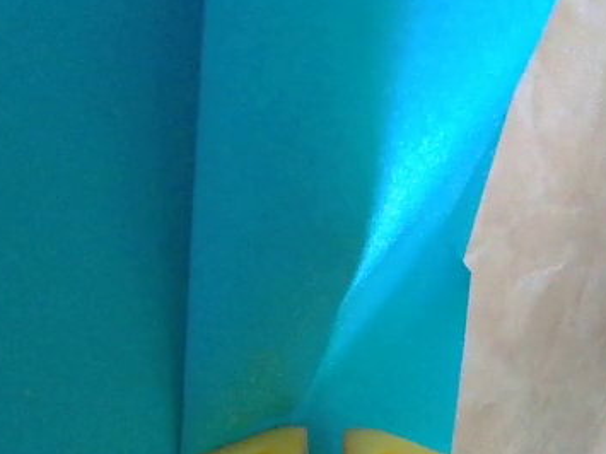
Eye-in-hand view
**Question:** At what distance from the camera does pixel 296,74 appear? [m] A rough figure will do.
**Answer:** 0.07 m

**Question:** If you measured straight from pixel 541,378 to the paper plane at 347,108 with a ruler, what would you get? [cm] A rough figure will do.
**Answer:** 10 cm

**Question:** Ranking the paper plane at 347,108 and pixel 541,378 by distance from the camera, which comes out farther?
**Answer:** pixel 541,378

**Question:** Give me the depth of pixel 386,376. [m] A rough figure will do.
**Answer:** 0.10 m

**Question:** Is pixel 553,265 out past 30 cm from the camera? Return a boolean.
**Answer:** false

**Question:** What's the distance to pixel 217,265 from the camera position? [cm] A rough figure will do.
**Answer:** 7 cm

